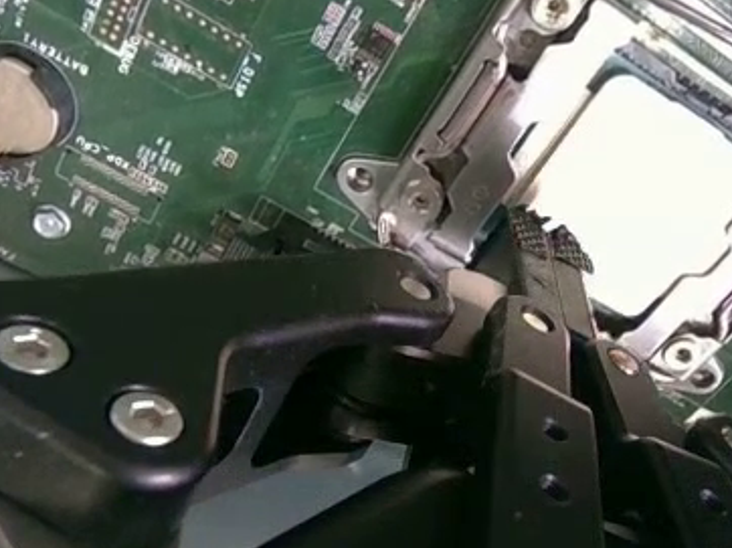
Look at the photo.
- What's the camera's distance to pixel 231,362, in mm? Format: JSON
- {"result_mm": 85}
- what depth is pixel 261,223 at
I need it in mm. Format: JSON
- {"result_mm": 179}
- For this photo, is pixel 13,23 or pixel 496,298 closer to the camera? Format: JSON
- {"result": "pixel 496,298"}
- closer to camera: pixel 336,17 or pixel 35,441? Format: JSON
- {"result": "pixel 35,441"}
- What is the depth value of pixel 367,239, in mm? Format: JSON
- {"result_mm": 178}
